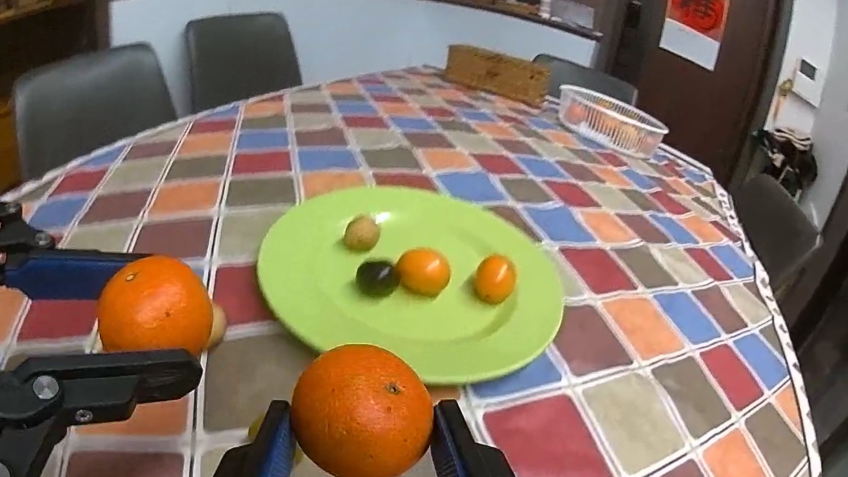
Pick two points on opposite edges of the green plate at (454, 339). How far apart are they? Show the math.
Actual size ≈ 21.6 cm
Edges: (265, 237), (559, 326)
Size in pixels = √((559 - 265)² + (326 - 237)²) = 307 px
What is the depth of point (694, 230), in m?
0.475
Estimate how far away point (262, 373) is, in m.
0.236
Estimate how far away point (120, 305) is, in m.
0.111
